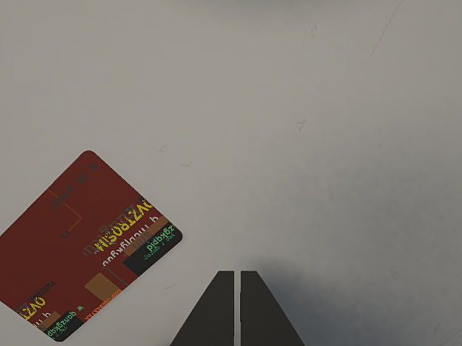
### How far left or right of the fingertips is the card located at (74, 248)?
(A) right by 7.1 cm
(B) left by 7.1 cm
(B)

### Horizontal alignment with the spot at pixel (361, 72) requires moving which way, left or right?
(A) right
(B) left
(A)

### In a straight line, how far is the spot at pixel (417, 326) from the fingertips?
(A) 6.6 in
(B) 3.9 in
(B)

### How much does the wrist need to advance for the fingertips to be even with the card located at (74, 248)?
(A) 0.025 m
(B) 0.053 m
(A)

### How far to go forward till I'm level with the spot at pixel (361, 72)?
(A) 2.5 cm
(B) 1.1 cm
(A)

